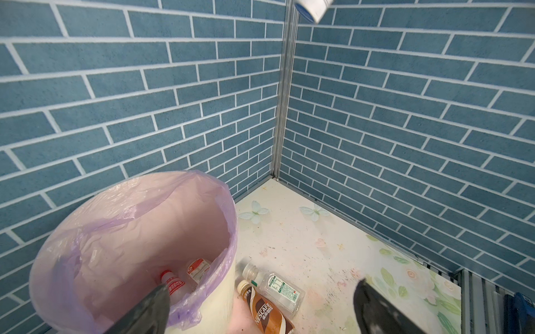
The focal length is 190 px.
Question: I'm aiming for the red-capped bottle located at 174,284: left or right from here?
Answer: left

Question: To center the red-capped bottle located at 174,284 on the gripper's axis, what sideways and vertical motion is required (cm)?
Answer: 19.3 centimeters to the left and 29.7 centimeters down

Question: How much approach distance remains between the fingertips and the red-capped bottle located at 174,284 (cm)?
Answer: 22.5 centimeters

